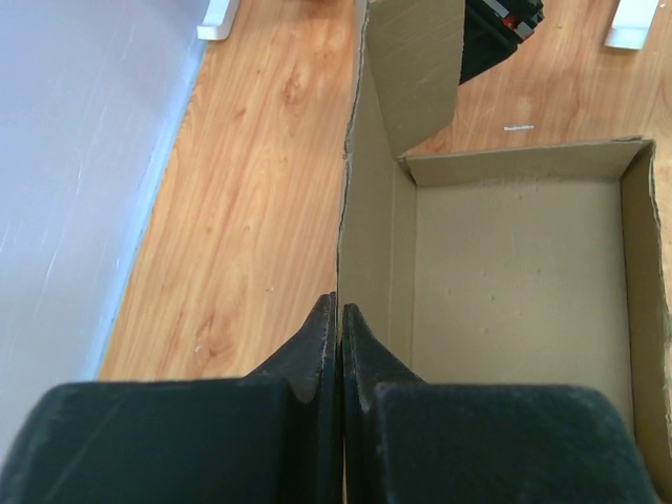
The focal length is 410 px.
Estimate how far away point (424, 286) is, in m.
0.37
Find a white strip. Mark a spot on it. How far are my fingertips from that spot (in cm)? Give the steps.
Where the fingertips would meet: pixel (340, 306), depth ≈ 14.9 cm
White strip: pixel (633, 18), depth ≈ 35.4 cm
Ahead = object depth - fingertip depth = 35.4 - 14.9 = 20.5 cm
Right of the fingertips ≈ 25.5 cm
Down from the fingertips ≈ -22.6 cm
Distance = sqrt(ahead^2 + right^2 + down^2) = sqrt(20.5^2 + 25.5^2 + (-22.6)^2) = 39.8 cm
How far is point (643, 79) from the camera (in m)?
0.36
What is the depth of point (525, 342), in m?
0.34
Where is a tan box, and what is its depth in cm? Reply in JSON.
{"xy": [502, 267], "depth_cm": 35.9}
